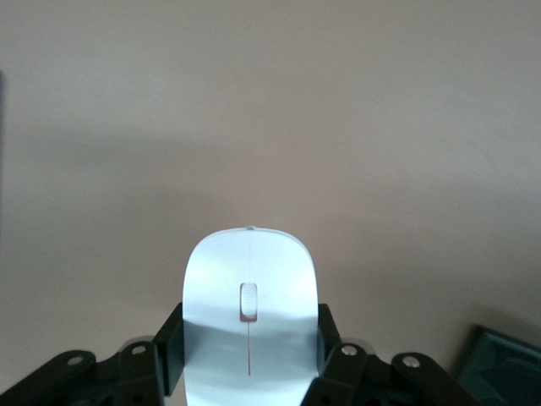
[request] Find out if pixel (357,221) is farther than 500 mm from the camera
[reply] No.
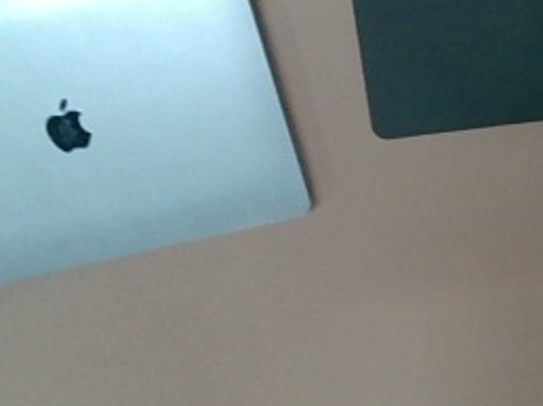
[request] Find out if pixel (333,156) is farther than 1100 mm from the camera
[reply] No.
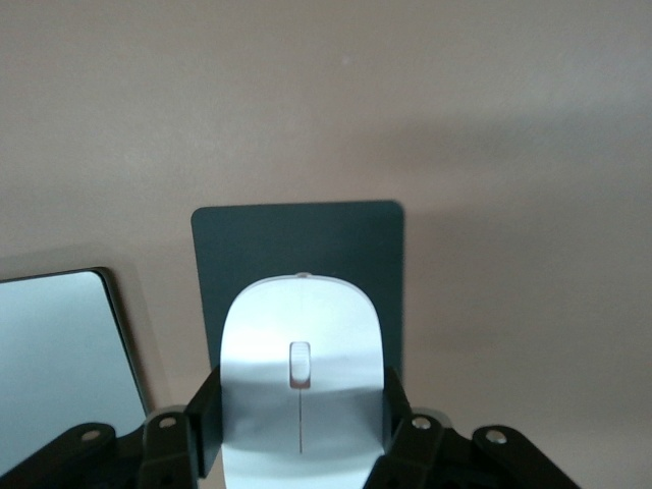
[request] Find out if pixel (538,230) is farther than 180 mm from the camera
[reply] Yes.
